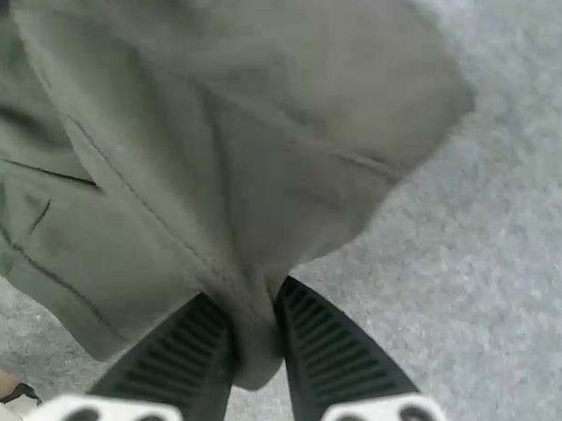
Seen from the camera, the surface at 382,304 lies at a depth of 27 cm.
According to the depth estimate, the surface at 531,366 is 31 cm from the camera.
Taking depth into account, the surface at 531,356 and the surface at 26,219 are 35 cm apart.
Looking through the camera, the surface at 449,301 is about 28 cm away.
